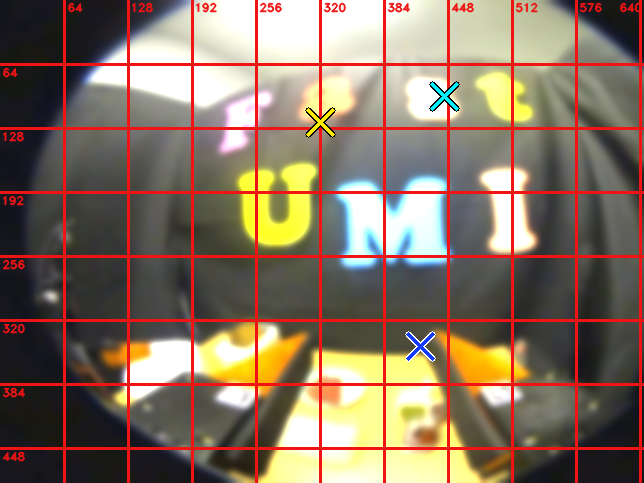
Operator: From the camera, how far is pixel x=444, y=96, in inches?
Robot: approximately 23.8 inches
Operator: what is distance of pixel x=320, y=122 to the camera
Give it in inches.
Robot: approximately 30.4 inches
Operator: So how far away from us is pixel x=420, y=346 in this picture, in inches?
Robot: approximately 26.1 inches
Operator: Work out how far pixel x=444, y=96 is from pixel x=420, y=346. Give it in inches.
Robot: approximately 41.0 inches
